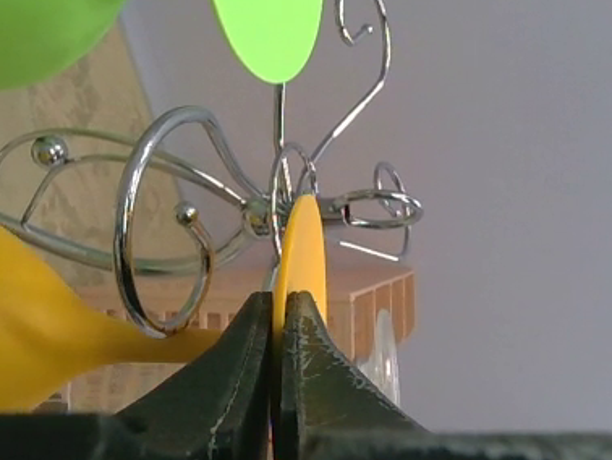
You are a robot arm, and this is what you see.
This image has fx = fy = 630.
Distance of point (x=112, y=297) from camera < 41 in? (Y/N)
Y.
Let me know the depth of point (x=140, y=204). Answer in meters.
0.710 m.
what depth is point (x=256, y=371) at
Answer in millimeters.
98 mm.
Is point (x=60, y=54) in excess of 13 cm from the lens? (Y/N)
Y.
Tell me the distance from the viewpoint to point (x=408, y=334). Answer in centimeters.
80.9 cm.
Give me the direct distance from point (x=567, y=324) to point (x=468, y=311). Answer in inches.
4.9 in.
